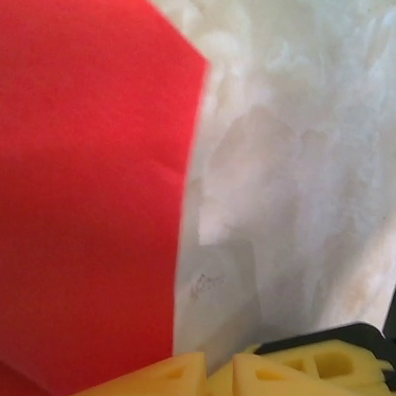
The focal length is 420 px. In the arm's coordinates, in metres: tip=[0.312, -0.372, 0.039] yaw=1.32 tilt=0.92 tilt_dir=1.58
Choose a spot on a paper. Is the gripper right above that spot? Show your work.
Paper: at (34, 175)
Spot straight below the gripper: (151, 339)
Gap right in the image ≈ -0.025 m
Gap up in the image ≈ 0.045 m
Image right, in the arm's axes = (cos(yaw), sin(yaw)) = (cos(1.32), sin(1.32)) = (0.248, 0.969)
Image up, in the arm's axes = (-sin(yaw), cos(yaw)) = (-0.969, 0.248)
Move = gap right × image right + gap up × image up = -0.025 × (0.248, 0.969) + 0.045 × (-0.969, 0.248) = (-0.050, -0.013) m
Goal = tip + move = (0.312, -0.372) + (-0.050, -0.013) = (0.262, -0.385) m
Distance to move = √((-0.050)² + (-0.013)²) = 0.052 m
Lined up (within 0.02 m)? 0.052 ≥ 0.02, so no
